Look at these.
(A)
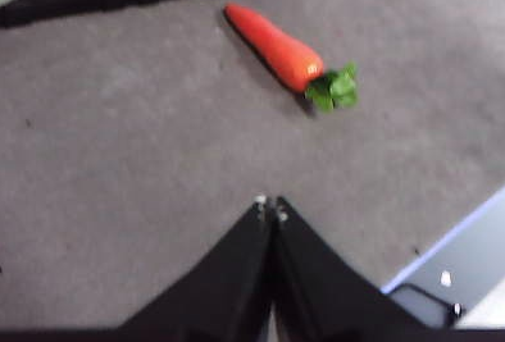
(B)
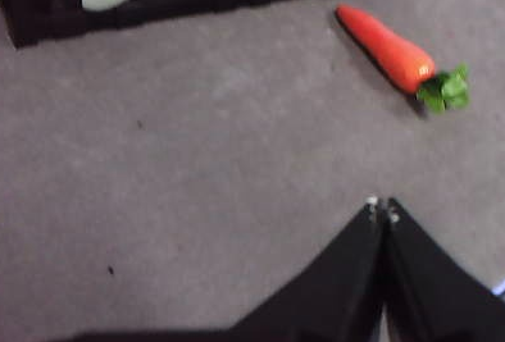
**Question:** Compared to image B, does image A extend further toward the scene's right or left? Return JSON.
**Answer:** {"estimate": "right"}

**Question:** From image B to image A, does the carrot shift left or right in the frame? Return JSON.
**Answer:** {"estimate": "left"}

